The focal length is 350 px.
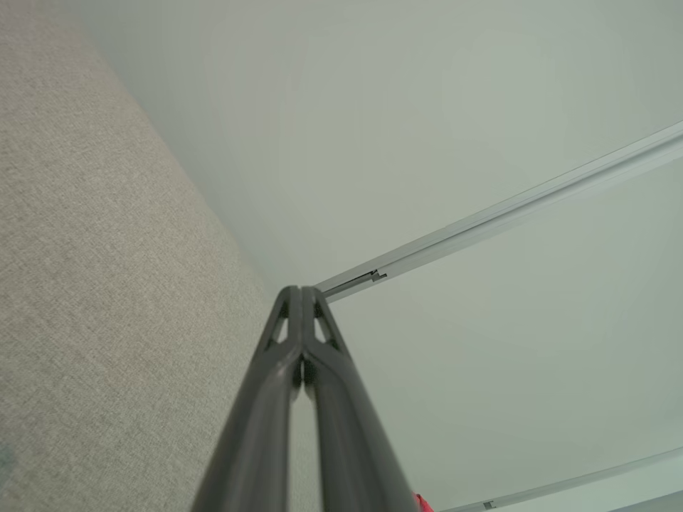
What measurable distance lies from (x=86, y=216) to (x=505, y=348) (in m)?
0.894

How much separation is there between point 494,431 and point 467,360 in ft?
0.968

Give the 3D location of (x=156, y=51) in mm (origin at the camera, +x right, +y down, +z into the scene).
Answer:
(-292, -326, 514)

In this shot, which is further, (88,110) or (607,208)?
(607,208)

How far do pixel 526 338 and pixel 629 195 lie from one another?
0.366 meters

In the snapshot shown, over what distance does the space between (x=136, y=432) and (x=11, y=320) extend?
8.9 centimetres

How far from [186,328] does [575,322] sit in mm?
837

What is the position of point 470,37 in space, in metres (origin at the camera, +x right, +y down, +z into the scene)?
(0.198, -0.337, 0.542)

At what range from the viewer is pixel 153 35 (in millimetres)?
503

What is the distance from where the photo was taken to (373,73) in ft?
1.842

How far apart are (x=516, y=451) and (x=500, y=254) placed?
0.686 metres

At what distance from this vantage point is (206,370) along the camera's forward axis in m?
0.262

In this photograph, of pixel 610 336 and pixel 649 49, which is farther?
pixel 610 336

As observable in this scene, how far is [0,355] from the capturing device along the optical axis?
0.139 meters

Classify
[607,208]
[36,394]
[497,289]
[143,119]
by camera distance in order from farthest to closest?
[497,289] → [607,208] → [143,119] → [36,394]

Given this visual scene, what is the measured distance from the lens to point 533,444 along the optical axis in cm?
105.0

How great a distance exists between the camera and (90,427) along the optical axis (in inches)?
6.50

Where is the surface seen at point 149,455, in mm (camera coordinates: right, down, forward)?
(-109, 115, 190)

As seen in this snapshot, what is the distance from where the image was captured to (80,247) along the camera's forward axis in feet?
0.659

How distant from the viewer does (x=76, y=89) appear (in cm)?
26.8

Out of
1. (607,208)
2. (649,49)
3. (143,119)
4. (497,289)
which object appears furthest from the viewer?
(497,289)

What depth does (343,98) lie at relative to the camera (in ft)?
1.897

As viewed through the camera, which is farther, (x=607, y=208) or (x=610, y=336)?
(x=610, y=336)
